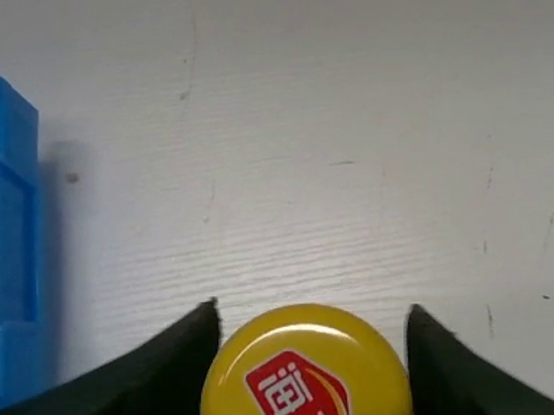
The camera's distance to the spot at pixel [188, 412] comes out to 4.8 inches.
A straight line from the spot at pixel [313, 91] to the yellow cap at [305, 409] would be 9.9 inches long.
The segment joining the spot at pixel [262, 372] and the spot at pixel [476, 311] has a length of 8.2 inches.
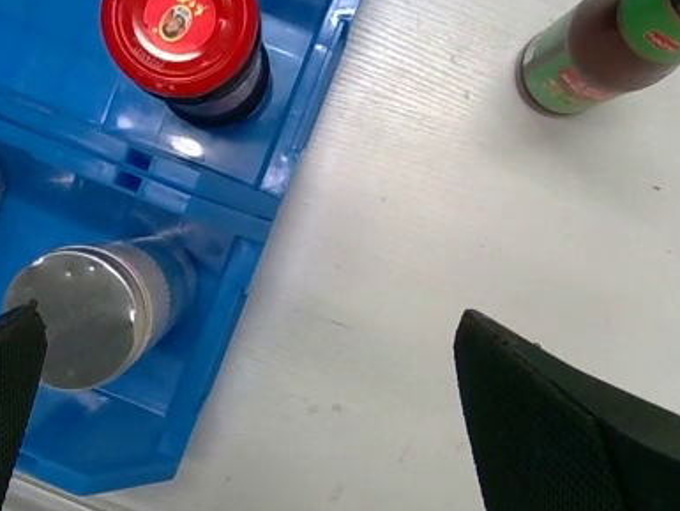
The camera's distance to the spot at pixel [239, 239] comes out to 14.6 inches.
A straight line from the spot at pixel [361, 310] to the spot at pixel [173, 68] would be 8.0 inches long.
The segment joining the spot at pixel [318, 322] and the spot at pixel [214, 149] has a length of 4.8 inches.
